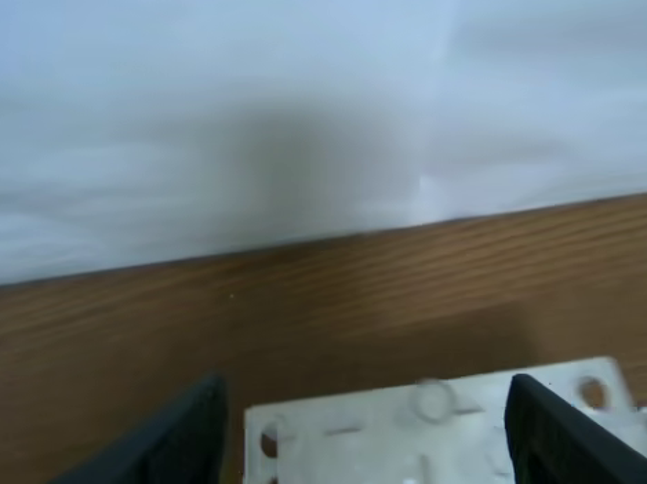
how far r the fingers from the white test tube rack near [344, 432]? 115 mm
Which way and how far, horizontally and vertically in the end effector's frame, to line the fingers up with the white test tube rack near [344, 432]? left: 13 mm, down: 92 mm
